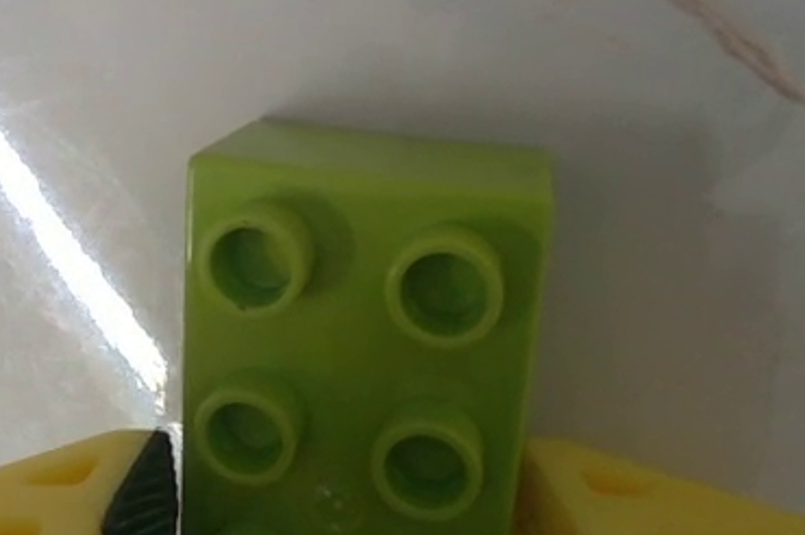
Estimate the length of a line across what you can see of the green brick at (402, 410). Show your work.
Real size ≈ 3.1 cm
Opposite edges: (186, 403), (523, 414)
Size in pixels = sqrt((523 - 186)^2 + (414 - 403)^2) = 337 px
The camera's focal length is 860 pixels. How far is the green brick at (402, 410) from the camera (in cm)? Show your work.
Depth = focal length * real size / size in pixels = 860 * 3.1 / 337 = 7.9 cm
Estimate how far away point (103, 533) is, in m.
0.07
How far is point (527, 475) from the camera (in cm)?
8.3
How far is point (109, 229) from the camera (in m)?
0.10
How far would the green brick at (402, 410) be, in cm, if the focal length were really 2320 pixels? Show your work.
Depth = focal length * real size / size in pixels = 2320 * 3.1 / 337 = 21.3 cm
